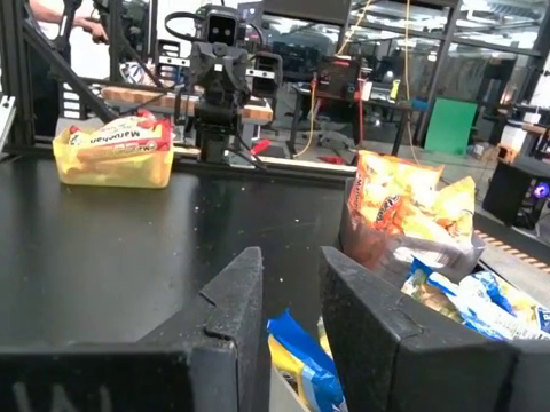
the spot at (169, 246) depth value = 43.2 cm
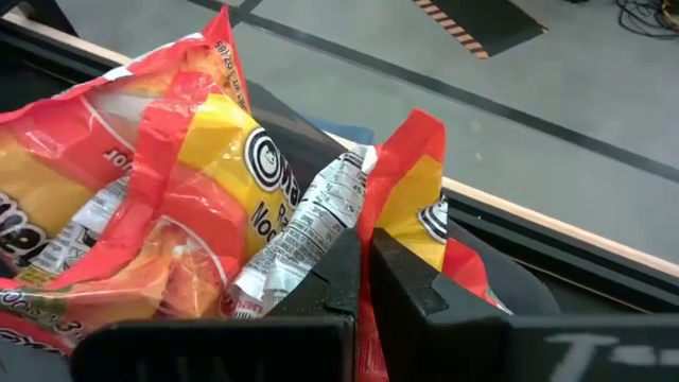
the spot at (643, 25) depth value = 170.8 cm
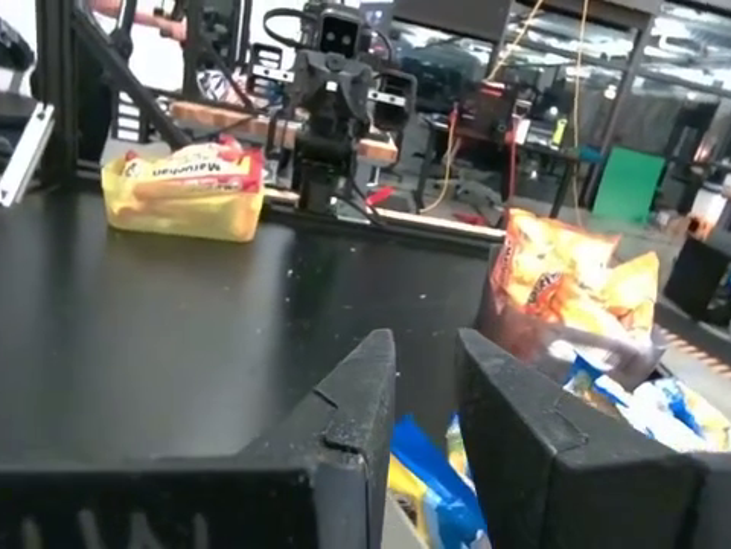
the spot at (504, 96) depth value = 342.0 cm
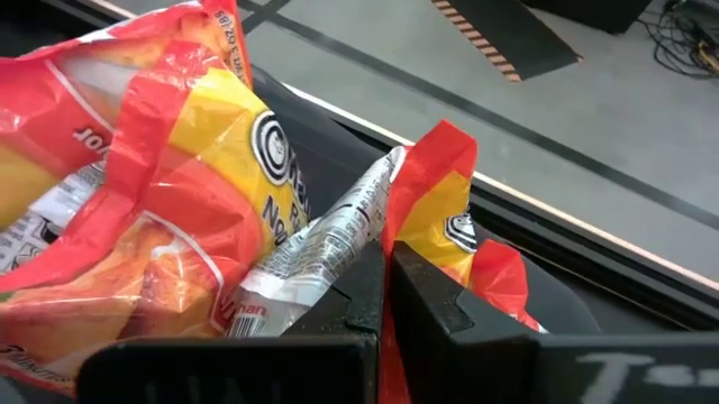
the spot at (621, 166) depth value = 141.9 cm
